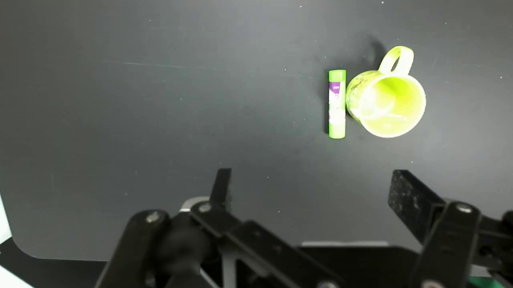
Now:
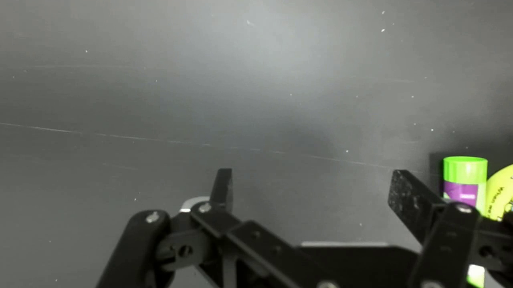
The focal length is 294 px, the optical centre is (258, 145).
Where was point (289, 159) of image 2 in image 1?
[257, 75]
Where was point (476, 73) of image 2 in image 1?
[345, 28]
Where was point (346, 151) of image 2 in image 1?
[285, 69]
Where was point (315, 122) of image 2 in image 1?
[269, 55]
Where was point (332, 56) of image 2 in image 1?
[276, 20]
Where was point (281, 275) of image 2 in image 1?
on the gripper
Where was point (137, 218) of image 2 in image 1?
on the gripper
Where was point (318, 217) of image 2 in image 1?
[273, 103]
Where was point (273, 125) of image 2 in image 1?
[248, 57]
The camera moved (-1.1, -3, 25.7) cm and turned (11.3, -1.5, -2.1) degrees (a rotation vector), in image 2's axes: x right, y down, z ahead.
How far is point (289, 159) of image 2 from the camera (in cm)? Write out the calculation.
Match in image 1: (257, 75)
Lens distortion: small
With the camera's turn undone = (257, 75) rotated by (-11.3, 1.5, 2.1) degrees = (266, 134)
Parallax in y = 134 - 159 = -25 px
Pixels from centre = 134 - 145 = -11 px
Depth = (focal length * move down - pixels from centre * move ahead) / parallax = (294 * (-3) - (-11) * 25.7) / (-25) = (-882 - (-282.7)) / (-25) = -599.3 / (-25) = 24.0 cm
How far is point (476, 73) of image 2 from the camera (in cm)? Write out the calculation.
Match in image 1: (345, 28)
Lens distortion: small
With the camera's turn undone = (345, 28) rotated by (-11.3, 1.5, 2.1) degrees = (351, 94)
Parallax in x = 351 - 476 = -125 px
Pixels from centre = 351 - 258 = 93 px
Depth = (focal length * move right - pixels from centre * move ahead) / parallax = (294 * (-1.1) - 93 * 25.7) / (-125) = (-323.4 - 2390.1) / (-125) = -2713.5 / (-125) = 21.7 cm
